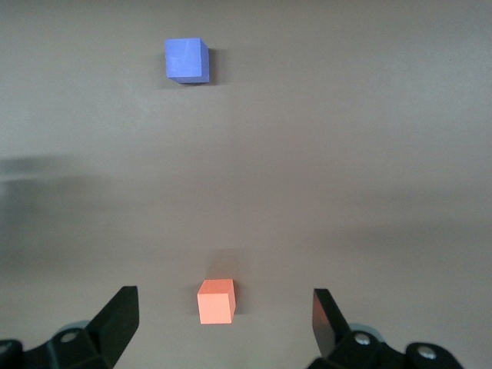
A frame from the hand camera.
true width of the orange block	2.8 inches.
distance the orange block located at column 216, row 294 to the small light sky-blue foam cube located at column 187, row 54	16.9 inches.
